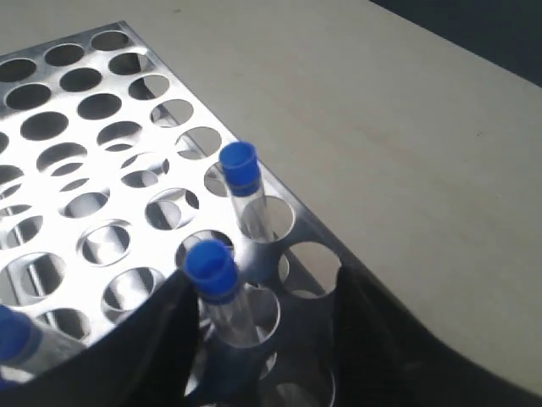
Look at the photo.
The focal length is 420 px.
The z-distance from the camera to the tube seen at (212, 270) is 4 in.
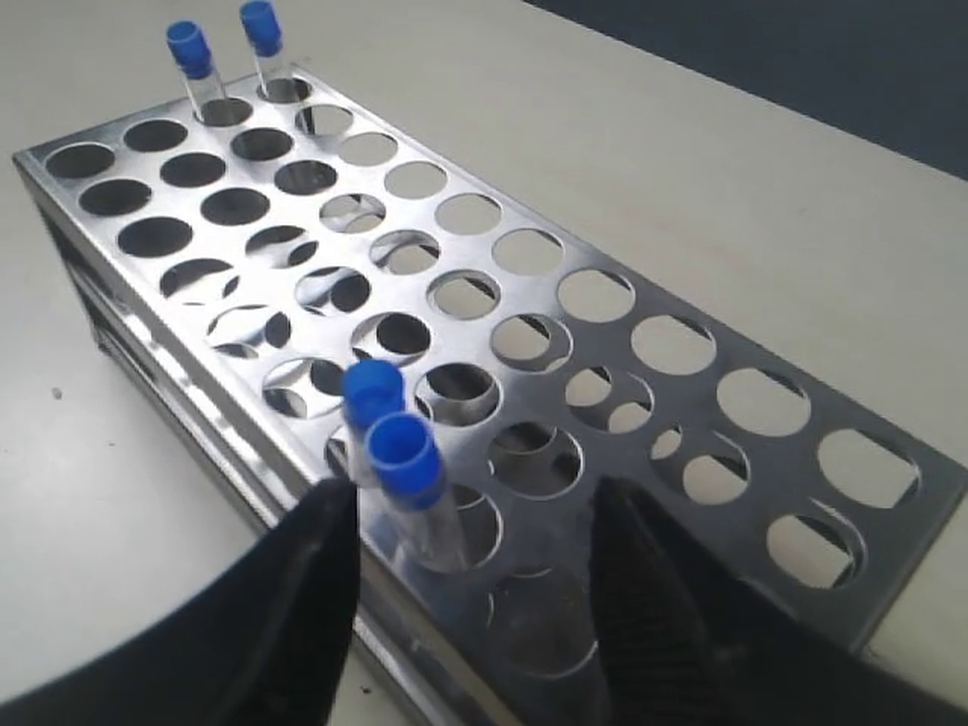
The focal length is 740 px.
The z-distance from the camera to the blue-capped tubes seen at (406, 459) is 5 in.
